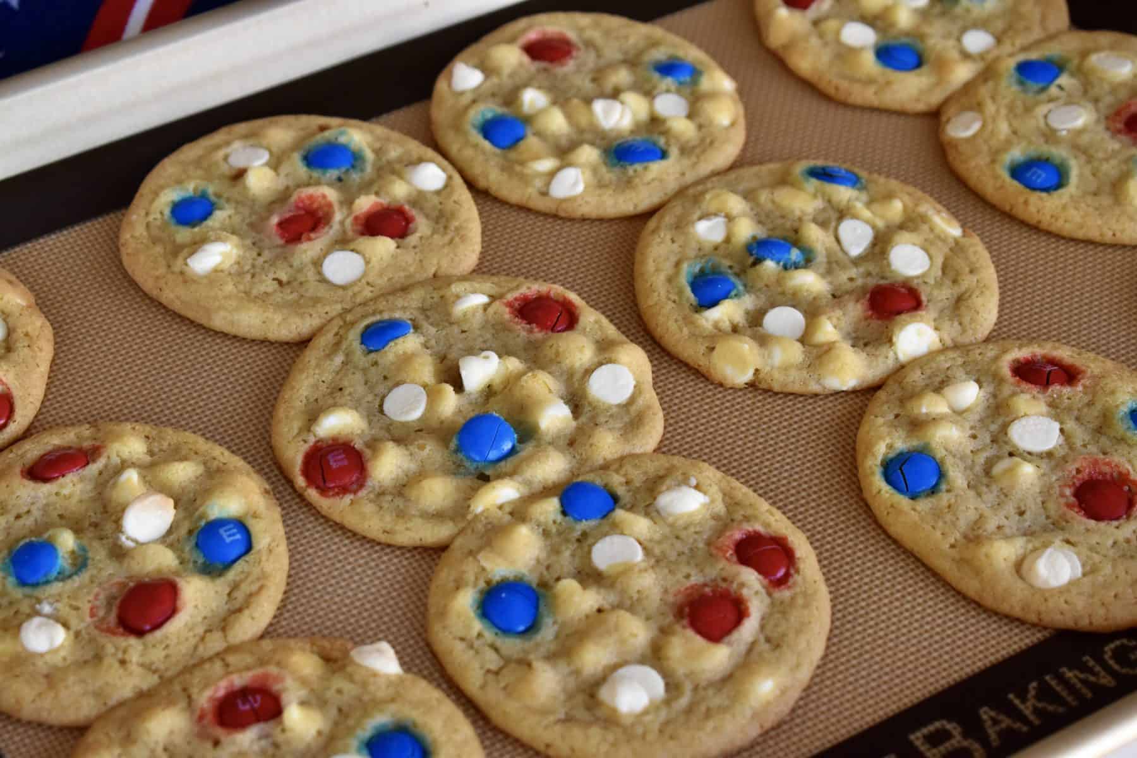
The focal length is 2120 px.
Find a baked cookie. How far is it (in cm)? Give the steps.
Pixel: (457, 406)
Endpoints: (273, 446), (648, 365)
Apparent size = sqrt((648 - 273)^2 + (446 - 365)^2) = 384 px
Physical size: about 8.0 cm
Distance from the camera = focal length * physical size / apparent size = 2120 * 8.0 / 384 = 44.2 cm
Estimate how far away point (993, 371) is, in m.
0.45
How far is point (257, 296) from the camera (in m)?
0.46
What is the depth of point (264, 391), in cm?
45.4
